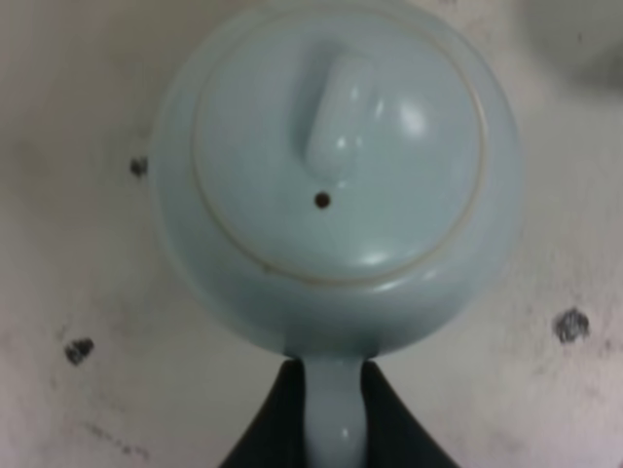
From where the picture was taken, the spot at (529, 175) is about seven inches away.
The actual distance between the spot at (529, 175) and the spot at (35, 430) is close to eight inches.
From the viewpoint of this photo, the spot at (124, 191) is eight inches away.
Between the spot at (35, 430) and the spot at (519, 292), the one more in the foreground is the spot at (519, 292).
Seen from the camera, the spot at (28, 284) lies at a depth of eight inches.
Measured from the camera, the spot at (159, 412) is eight inches away.
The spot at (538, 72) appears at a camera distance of seven inches.
